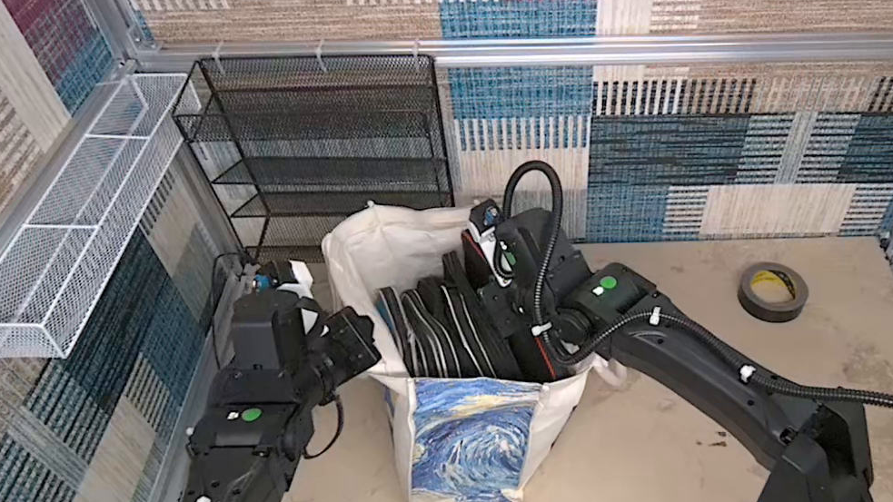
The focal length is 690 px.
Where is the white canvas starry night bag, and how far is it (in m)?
(463, 448), 0.816 m
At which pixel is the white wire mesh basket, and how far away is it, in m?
(35, 300), 0.715 m
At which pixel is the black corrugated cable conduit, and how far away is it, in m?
(510, 198), 0.744 m
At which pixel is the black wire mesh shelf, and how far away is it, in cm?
(293, 146), 110.2 cm
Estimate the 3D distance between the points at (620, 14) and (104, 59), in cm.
69.3
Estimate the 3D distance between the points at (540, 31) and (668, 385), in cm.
57.9
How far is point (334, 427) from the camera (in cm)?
70.9
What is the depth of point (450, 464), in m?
0.830
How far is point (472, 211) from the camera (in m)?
0.771
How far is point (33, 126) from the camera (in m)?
0.779
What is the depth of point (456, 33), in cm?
95.4
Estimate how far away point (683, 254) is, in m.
1.215
